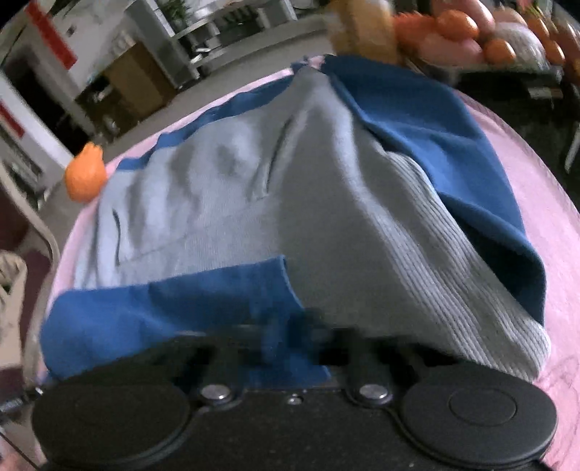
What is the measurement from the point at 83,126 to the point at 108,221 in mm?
3664

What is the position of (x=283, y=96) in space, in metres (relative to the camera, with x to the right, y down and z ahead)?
(-0.016, -0.192, 0.302)

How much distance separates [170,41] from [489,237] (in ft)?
7.55

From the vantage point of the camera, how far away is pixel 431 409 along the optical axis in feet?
0.15

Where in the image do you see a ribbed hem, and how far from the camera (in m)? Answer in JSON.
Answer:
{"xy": [467, 290], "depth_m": 0.120}

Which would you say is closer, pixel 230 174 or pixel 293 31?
pixel 230 174

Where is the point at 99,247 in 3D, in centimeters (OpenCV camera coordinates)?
(-25.7, -0.3, 28.6)

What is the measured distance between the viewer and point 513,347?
3.76 inches

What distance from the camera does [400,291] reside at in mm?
140

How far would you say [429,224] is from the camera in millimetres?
147

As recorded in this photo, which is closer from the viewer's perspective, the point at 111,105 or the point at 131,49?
the point at 131,49

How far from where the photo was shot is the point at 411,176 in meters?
0.16

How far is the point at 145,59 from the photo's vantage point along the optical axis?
146.5 centimetres

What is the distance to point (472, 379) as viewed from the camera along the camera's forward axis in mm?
53

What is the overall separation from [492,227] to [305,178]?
0.481 feet

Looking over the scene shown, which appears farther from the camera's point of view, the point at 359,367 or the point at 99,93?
the point at 99,93

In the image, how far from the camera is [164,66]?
5.255 feet

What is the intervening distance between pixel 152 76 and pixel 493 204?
2.31 metres
